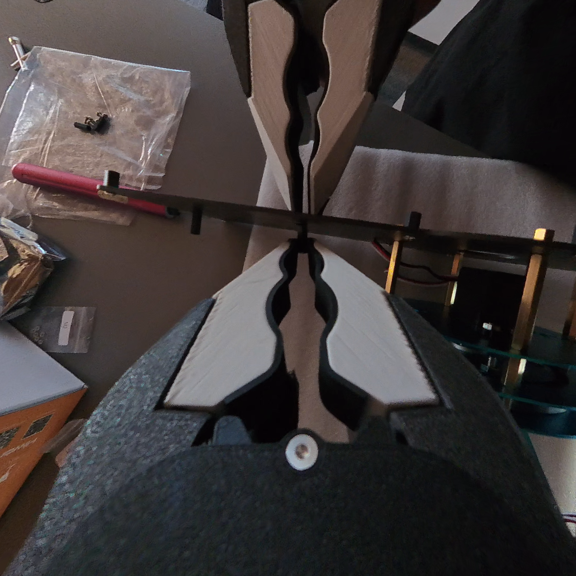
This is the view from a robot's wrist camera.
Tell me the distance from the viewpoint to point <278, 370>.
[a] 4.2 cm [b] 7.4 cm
b
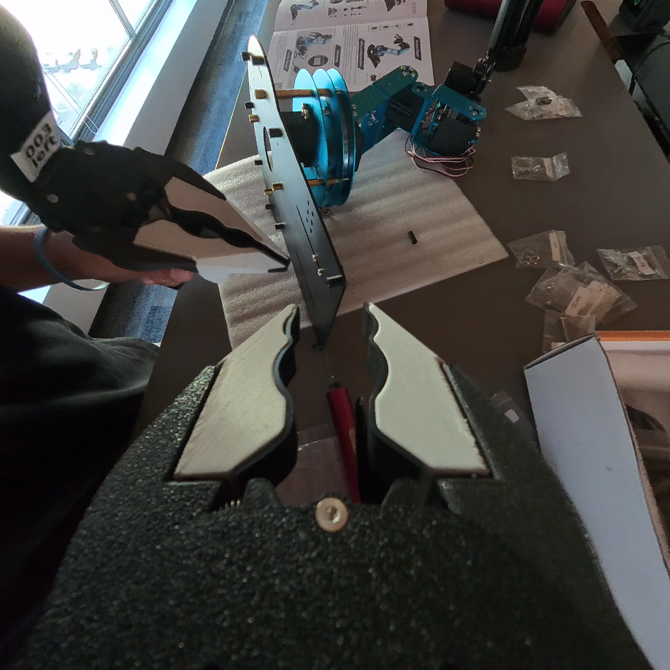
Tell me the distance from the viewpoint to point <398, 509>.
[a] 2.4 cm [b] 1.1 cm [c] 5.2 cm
c
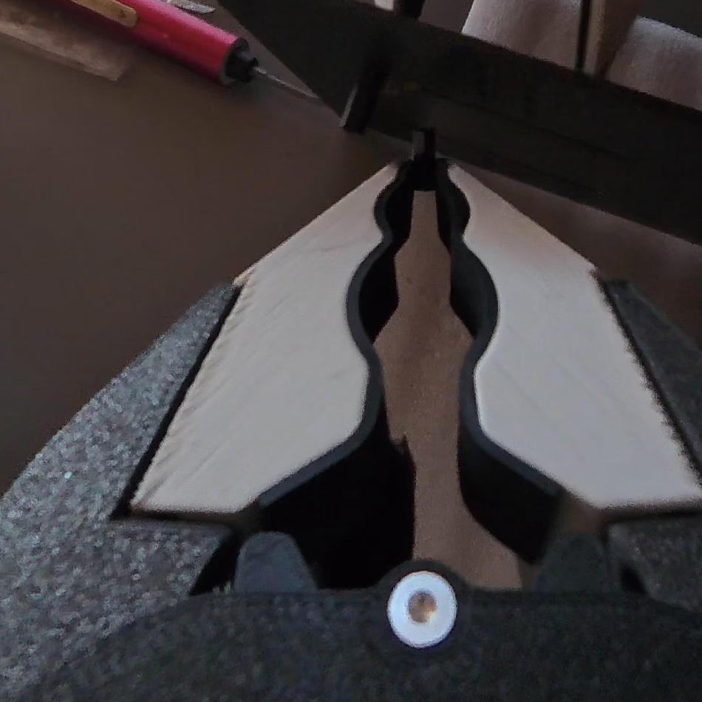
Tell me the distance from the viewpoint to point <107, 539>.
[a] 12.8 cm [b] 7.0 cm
b
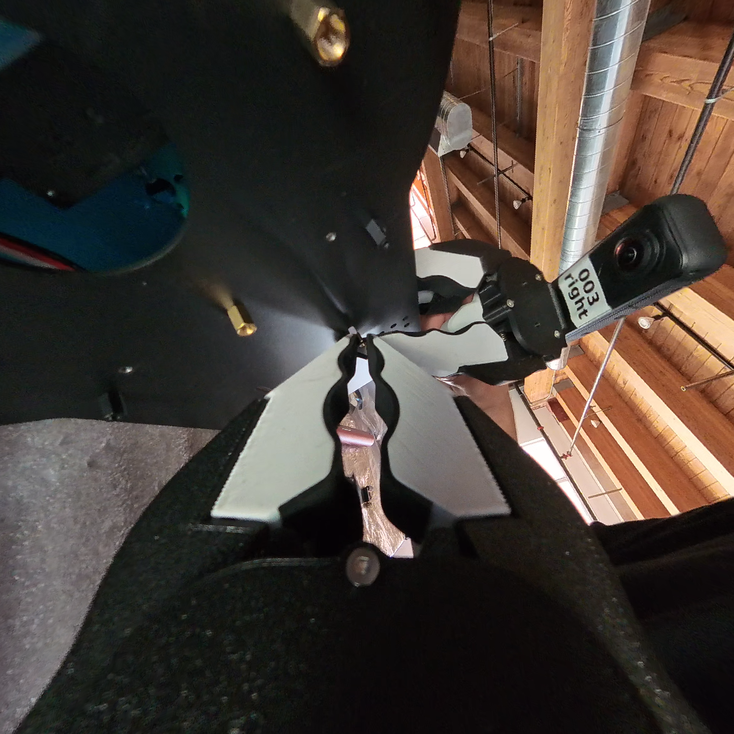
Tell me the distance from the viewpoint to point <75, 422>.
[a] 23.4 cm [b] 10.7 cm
b
